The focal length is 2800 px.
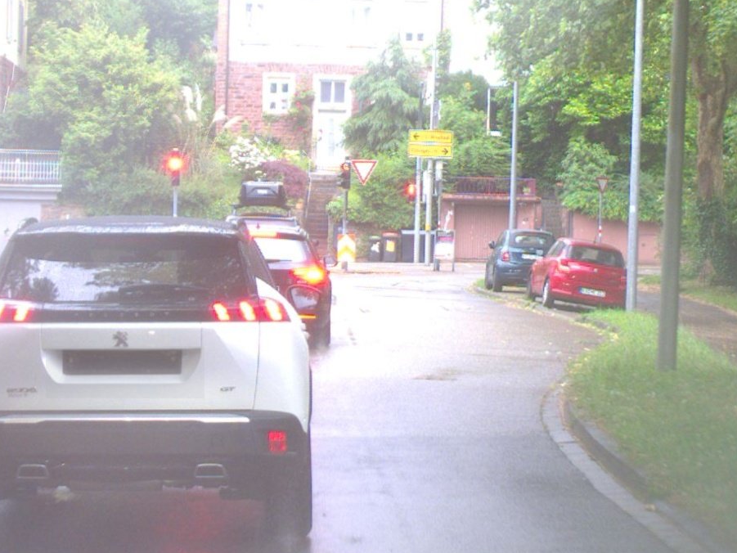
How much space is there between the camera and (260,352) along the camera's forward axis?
40.8 ft

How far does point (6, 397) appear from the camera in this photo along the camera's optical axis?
12.4 metres

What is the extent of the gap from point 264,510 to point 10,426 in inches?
47.2

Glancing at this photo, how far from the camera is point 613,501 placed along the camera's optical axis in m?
15.7

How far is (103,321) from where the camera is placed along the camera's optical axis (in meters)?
12.5

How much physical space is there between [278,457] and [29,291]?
1.33 m

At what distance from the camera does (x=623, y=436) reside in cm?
1856

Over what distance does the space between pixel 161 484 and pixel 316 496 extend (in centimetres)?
69

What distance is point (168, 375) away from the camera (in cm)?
1237

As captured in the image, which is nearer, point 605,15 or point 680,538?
point 680,538

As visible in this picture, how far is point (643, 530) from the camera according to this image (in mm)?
13857

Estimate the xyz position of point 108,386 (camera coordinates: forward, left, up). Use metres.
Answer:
(12.34, 1.15, -0.48)

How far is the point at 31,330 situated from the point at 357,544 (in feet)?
5.70

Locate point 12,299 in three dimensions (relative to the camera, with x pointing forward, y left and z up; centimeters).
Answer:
(1239, 158, -10)

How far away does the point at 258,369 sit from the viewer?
12.5 meters

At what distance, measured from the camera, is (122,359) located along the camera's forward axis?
1241 cm

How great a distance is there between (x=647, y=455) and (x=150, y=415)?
5.48 m

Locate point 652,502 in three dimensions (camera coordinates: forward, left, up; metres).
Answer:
(15.53, -1.57, -1.24)

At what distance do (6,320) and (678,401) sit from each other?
8.93 meters
